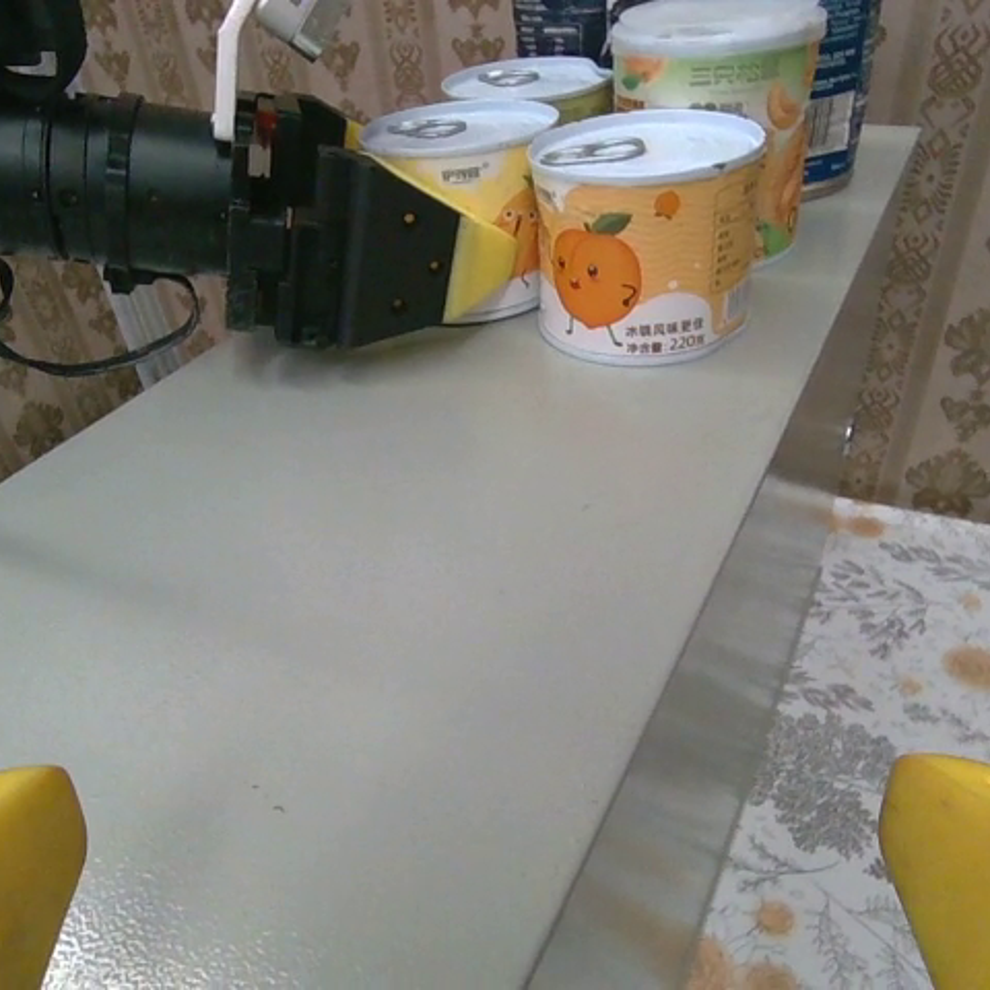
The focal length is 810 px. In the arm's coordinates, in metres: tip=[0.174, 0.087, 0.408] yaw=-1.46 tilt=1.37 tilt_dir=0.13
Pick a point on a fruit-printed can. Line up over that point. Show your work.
Fruit-printed can: pixel (642, 194)
Where the gripper would land: (515, 979)
Offset right in the image ≈ 0.051 m
Offset up in the image ≈ 0.182 m
Image right, in the arm's axes = (cos(yaw), sin(yaw)) = (cos(-1.46), sin(-1.46)) = (0.111, -0.994)
Image up, in the arm's axes = (-sin(yaw), cos(yaw)) = (0.994, 0.111)
Move = offset right * image right + offset up * image up = 0.051 * (0.111, -0.994) + 0.182 * (0.994, 0.111) = (0.187, -0.030) m
New position = tip + move = (0.174, 0.087) + (0.187, -0.030) = (0.361, 0.057) m
Length of the move = sqrt(0.187^2 + (-0.030)^2) = 0.189 m
Already lined up (within 0.02 m)? 0.189 >= 0.02, so no
